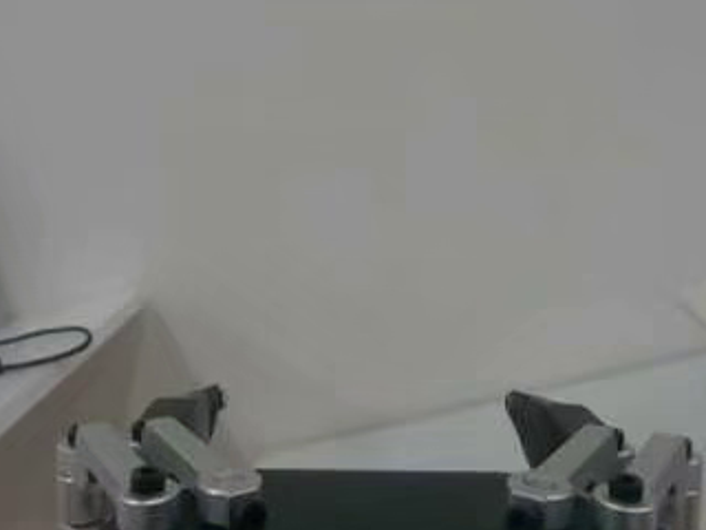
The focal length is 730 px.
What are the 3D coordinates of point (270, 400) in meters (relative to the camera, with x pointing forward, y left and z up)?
(0.767, 0.087, -0.140)

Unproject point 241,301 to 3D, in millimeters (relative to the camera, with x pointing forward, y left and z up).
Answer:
(744, 114, -36)

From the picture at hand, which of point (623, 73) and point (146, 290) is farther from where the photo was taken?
point (146, 290)

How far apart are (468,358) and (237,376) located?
24.0 cm

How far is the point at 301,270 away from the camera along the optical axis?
731mm

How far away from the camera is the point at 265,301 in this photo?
74.2cm

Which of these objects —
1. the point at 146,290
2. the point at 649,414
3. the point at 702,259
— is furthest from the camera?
the point at 146,290

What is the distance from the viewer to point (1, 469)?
2.687 feet

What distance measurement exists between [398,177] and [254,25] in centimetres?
19.9

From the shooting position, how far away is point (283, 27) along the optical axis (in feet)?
2.21

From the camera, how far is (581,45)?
0.66 meters

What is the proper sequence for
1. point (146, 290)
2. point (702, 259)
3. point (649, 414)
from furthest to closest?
point (146, 290)
point (702, 259)
point (649, 414)

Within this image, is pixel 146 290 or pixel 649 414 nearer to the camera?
pixel 649 414

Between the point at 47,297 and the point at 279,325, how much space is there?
0.25 m

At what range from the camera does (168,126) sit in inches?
27.87

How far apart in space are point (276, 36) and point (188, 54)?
8.8 centimetres

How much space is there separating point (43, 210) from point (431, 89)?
41.4cm

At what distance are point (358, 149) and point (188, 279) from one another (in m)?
0.22

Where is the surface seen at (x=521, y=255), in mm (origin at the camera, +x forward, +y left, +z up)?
(707, -163, 11)

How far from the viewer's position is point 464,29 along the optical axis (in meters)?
0.66

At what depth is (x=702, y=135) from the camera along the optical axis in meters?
0.67

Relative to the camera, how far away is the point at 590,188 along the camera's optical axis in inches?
27.02
